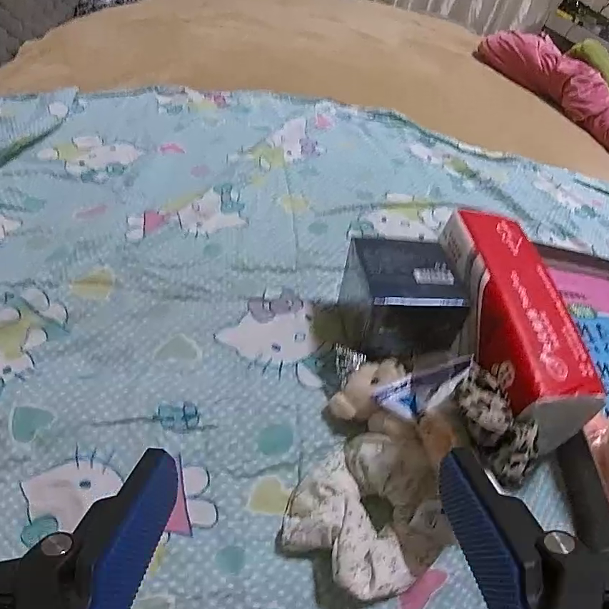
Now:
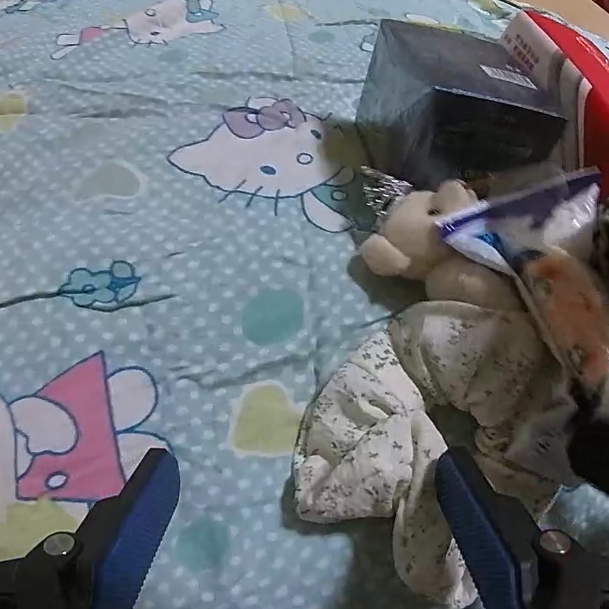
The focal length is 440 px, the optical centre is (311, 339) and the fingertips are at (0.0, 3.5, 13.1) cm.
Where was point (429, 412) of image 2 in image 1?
[362, 497]
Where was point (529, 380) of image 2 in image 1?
[421, 479]
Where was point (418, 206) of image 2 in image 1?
[366, 377]
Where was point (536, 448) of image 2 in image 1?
[426, 520]
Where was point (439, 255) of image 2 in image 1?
[374, 408]
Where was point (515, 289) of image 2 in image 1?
[415, 429]
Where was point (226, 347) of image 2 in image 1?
[248, 456]
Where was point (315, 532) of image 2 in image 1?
[293, 557]
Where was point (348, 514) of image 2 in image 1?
[308, 544]
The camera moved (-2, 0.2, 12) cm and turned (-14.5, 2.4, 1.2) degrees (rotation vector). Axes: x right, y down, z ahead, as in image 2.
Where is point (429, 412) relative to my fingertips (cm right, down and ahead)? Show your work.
Match in image 1: (362, 497)
Lens distortion: small
Without the rotation = (362, 497) rotated by (14.5, -2.4, -1.2) degrees = (343, 378)
Shift in x = 343 - 429 = -86 px
Pixels from centre = 343 - 311 = 32 px
Depth = (focal length * move right - pixels from centre * move ahead) / shift = (440 * (-2) - 32 * 12) / (-86) = (-880 - 384) / (-86) = -1264 / (-86) = 14.7 cm
Right of the camera ~ 4.1 cm
Down from the camera ~ 2.5 cm
Offset = (right, down, depth) - fingertips = (4.1, 2.5, 14.7) - (0.0, 3.5, 13.1) = (4.1, -1.0, 1.6) cm
Between the fingers? no
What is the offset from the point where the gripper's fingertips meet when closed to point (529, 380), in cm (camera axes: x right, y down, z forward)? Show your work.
Match in image 1: (421, 479)
Lens distortion: too large to triangulate
Depth by eye ~ 12.8 cm
Right of the camera ~ 7.0 cm
Down from the camera ~ 1.3 cm
Offset = (right, down, depth) - fingertips = (7.0, 1.3, 12.8) - (0.0, 3.5, 13.1) = (7.0, -2.2, -0.3) cm
Between the fingers? no
